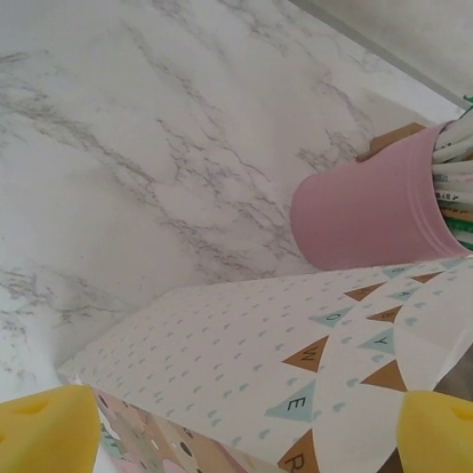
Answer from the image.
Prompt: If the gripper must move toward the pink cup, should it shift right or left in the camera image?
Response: right

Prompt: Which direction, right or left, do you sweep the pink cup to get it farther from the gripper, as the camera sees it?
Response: right

